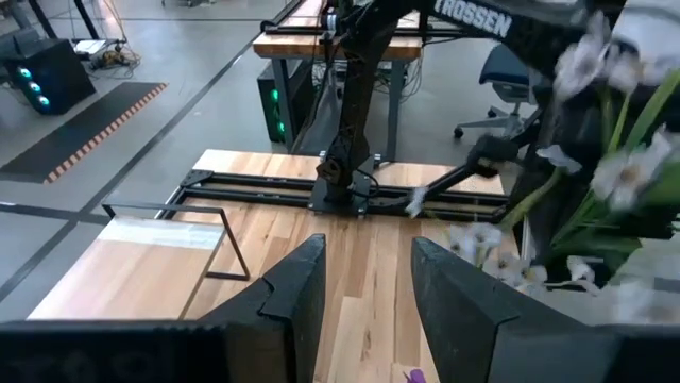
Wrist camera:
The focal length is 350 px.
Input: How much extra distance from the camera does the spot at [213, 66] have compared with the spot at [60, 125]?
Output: The gap is 0.73 m.
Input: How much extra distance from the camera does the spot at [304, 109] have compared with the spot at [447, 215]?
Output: The gap is 1.44 m.
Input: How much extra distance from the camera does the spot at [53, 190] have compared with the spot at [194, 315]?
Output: The gap is 1.56 m.
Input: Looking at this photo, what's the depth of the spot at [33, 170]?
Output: Roughly 2.29 m.
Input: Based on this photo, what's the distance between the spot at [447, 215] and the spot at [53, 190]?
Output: That's roughly 2.50 m.
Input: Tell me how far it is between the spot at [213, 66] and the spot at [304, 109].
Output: Approximately 1.83 m.
